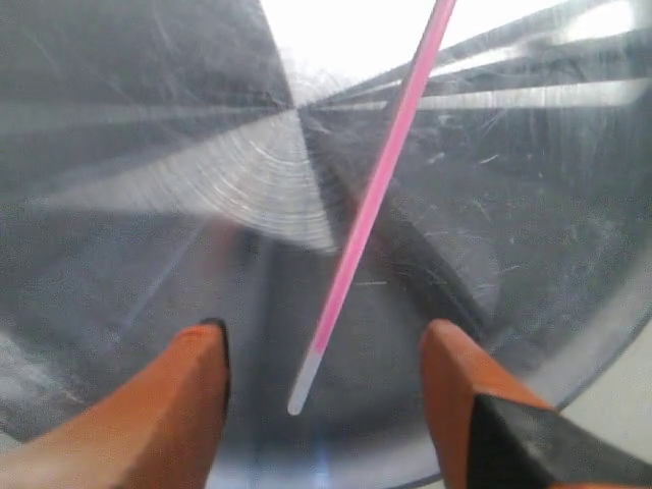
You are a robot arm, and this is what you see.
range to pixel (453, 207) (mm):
169
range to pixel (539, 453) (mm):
68
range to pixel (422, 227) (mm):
169
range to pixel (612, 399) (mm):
193
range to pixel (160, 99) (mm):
153
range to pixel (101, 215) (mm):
158
